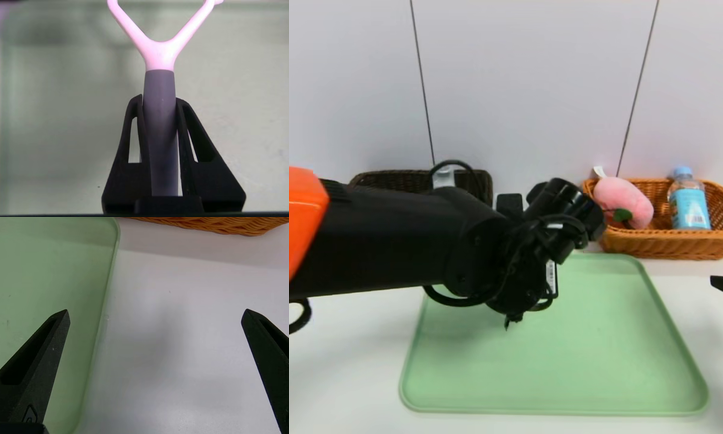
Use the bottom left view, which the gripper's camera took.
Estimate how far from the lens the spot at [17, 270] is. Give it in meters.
0.262 m
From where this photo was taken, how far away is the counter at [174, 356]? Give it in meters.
0.240 m
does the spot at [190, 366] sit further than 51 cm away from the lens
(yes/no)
No
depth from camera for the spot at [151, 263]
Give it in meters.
0.269 m
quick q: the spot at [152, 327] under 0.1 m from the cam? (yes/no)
No
